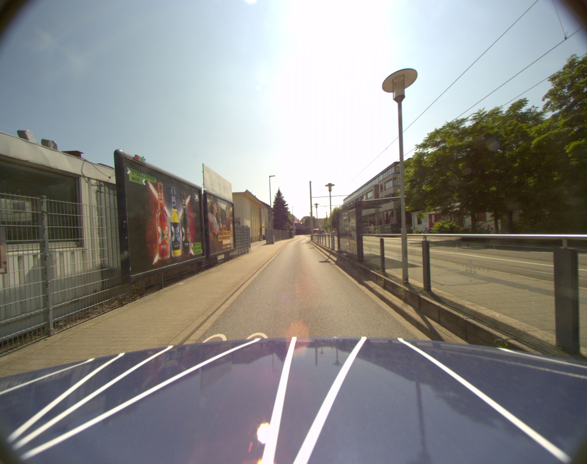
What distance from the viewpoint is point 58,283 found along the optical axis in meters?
3.63

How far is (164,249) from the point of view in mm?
5695

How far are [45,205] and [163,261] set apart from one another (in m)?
3.85

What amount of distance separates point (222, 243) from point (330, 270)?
5.30 metres

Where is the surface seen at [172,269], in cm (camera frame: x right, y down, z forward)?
(-352, 100, 592)

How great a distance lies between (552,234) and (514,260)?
9.68 meters

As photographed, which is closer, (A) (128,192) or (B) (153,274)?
(A) (128,192)

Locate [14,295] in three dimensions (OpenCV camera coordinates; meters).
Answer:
(-4.15, 0.90, 3.06)

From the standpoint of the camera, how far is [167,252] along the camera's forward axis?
19.1 feet

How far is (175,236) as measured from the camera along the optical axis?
246 inches

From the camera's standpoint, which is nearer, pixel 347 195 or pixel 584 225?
pixel 584 225

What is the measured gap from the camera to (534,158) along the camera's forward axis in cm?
1616

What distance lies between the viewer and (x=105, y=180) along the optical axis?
15.2ft

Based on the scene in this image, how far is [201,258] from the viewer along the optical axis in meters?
7.86

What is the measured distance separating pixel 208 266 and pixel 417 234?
1478 inches

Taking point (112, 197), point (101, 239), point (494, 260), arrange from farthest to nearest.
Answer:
1. point (494, 260)
2. point (112, 197)
3. point (101, 239)

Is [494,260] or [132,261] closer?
[132,261]

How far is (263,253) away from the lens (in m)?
16.0

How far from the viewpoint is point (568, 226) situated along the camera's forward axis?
41.6 ft

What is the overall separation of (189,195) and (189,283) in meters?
3.01

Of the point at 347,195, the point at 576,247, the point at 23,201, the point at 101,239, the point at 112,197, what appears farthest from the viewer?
the point at 347,195

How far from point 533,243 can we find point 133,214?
22.5 m

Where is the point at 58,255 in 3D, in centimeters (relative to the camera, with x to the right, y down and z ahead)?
(-425, 38, 370)
